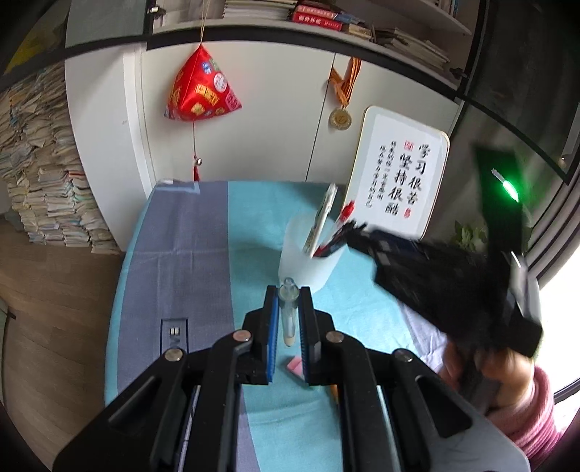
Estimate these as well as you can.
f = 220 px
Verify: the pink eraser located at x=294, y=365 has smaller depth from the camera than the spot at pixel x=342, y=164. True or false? True
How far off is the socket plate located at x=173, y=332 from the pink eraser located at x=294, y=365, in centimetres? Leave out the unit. 15.8
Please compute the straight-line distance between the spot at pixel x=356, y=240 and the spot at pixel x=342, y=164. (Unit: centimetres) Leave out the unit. 58.6
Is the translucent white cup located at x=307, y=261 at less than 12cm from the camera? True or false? False
